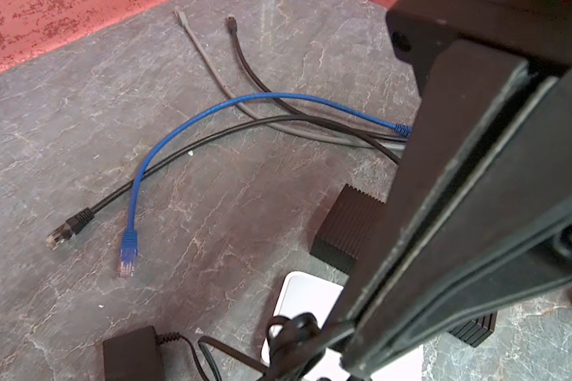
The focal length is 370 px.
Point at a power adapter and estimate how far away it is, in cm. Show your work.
Pixel: (133, 363)
Edge pixels: (105, 380), (164, 375)
Span in the image = √((164 − 105)² + (380 − 375)²) = 59 px
True span ≈ 3.7 cm
Depth = focal length × true span ÷ span in the image = 370 × 3.7 ÷ 59 = 23.2 cm
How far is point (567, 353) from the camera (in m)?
0.28
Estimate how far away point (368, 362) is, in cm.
9.4
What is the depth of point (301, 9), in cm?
61.1
